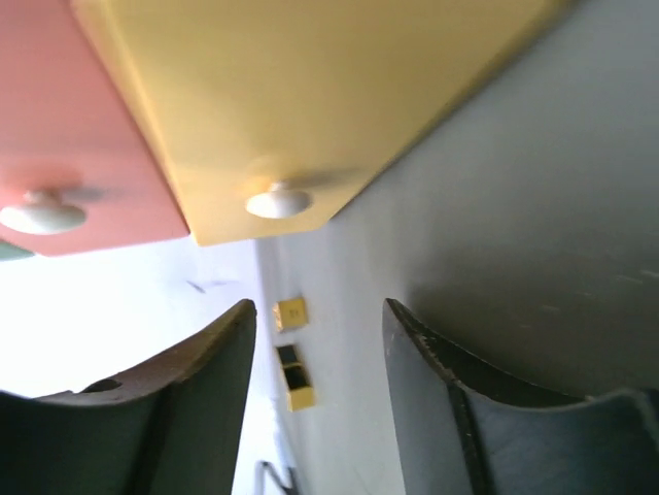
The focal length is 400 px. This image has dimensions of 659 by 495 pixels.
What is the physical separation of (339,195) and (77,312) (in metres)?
0.756

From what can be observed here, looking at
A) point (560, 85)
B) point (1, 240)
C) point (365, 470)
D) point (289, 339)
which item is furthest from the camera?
point (289, 339)

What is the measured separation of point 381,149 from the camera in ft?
0.383

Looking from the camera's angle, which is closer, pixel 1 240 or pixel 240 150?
pixel 240 150

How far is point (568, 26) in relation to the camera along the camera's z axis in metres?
0.070

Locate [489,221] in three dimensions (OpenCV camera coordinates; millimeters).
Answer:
(39, -7, 97)

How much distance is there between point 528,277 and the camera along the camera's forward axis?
87 mm

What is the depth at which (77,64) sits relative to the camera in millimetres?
66

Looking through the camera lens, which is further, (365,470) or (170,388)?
(365,470)

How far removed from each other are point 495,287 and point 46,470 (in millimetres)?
92

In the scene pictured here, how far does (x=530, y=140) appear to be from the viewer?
0.081 m

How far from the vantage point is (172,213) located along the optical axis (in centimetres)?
16.1

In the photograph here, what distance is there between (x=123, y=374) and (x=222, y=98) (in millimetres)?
58

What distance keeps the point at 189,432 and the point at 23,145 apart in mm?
72

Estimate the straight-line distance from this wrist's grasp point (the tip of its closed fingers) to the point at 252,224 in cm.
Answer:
5.6

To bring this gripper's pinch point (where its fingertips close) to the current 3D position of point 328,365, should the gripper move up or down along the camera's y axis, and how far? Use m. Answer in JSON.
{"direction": "down", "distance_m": 0.063}

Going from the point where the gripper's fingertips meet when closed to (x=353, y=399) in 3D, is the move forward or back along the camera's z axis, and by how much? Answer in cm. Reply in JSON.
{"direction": "forward", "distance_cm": 9.1}

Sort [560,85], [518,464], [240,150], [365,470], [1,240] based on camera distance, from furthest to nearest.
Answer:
[365,470]
[1,240]
[240,150]
[560,85]
[518,464]

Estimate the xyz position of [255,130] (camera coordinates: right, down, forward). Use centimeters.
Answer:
(-1.7, -2.7, 9.0)

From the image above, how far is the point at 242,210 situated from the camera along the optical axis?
158 millimetres

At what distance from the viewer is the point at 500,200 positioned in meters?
0.093

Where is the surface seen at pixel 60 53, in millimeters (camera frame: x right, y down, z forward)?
(-42, -31, 62)

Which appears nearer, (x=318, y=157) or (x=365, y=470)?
(x=318, y=157)

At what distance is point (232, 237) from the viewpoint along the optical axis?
0.672 ft

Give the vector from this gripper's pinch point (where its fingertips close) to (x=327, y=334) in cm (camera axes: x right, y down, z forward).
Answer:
(0.3, 3.8, 13.3)

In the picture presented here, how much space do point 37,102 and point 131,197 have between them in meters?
0.061

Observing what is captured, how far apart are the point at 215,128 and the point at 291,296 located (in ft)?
1.105
